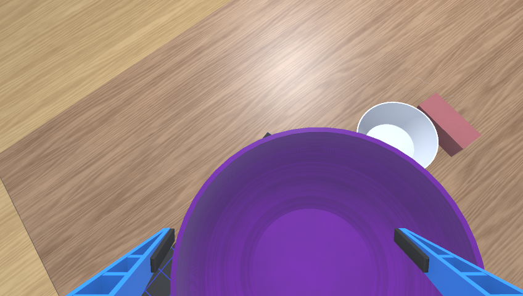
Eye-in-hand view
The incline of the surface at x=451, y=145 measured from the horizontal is 90°.
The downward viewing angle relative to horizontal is 69°.
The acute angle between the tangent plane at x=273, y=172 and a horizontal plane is 62°.
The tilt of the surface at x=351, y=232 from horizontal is 0°.
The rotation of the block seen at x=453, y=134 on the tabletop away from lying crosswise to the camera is 55°.
